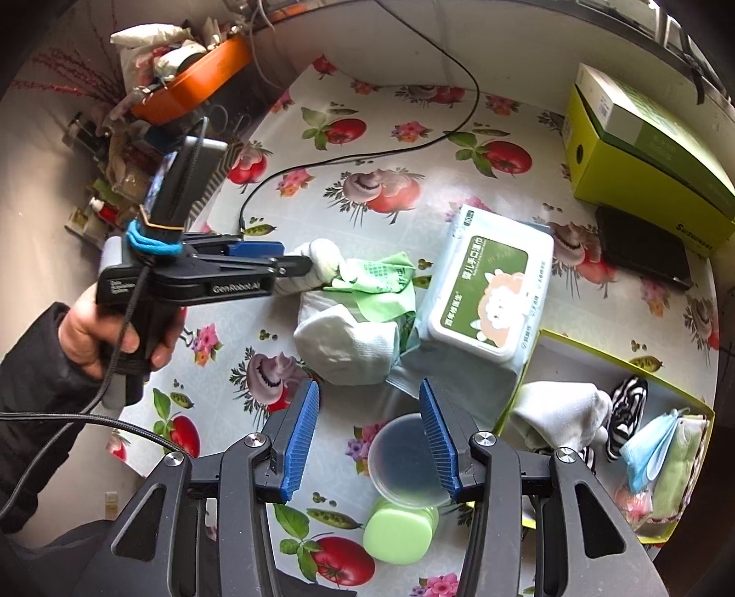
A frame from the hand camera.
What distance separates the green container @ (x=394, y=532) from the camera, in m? 0.154 m
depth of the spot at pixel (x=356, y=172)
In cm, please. 34.2 cm
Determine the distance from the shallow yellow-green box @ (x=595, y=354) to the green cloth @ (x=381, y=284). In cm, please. 20.1 cm
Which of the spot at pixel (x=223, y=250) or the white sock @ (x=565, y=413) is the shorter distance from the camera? the white sock @ (x=565, y=413)
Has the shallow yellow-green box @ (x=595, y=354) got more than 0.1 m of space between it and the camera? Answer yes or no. yes
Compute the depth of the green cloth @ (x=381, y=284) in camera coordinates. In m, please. 0.244 m
